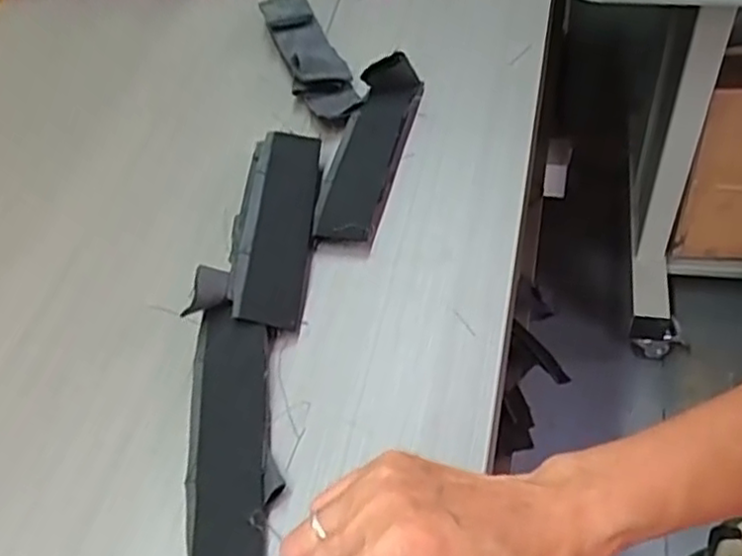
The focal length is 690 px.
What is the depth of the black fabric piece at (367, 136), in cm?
54.4
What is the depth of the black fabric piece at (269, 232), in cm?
50.3
